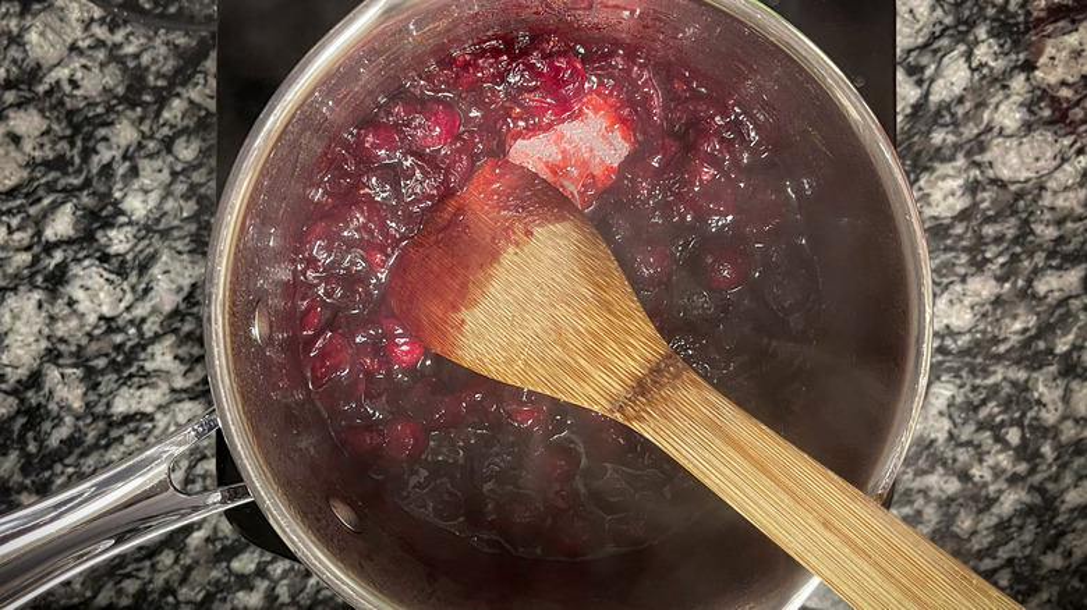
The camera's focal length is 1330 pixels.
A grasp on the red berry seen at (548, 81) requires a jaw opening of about 1.8 cm.
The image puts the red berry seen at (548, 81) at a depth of 35.9 cm.
